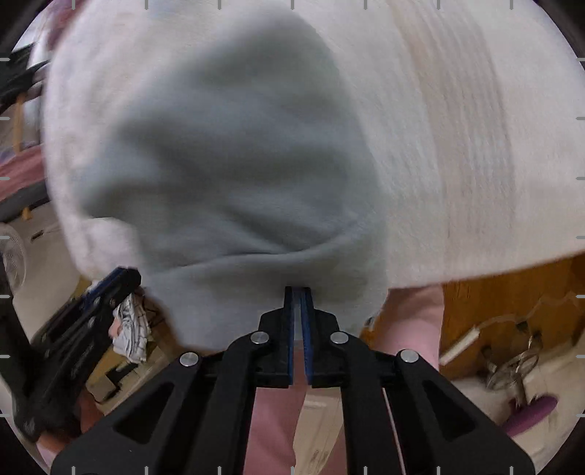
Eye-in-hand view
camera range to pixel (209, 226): 14.7cm.
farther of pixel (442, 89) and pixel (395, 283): Pixel (395, 283).
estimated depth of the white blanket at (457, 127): 10.0cm.
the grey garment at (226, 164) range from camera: 13.3cm.
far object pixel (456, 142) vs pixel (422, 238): Pixel (422, 238).
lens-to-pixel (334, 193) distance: 13.2cm.
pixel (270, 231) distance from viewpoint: 14.1cm.
